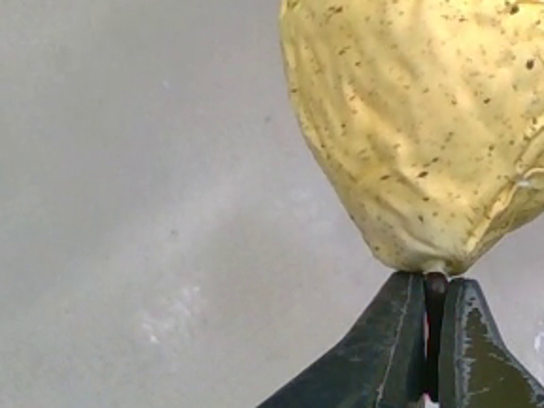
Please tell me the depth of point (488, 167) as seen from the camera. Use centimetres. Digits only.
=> 12.9
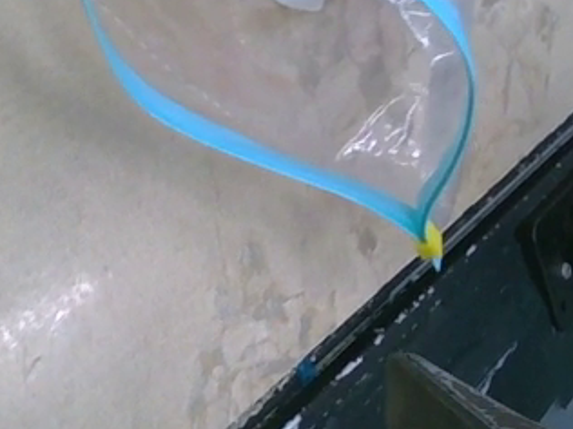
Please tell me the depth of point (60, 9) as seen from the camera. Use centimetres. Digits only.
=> 25.4
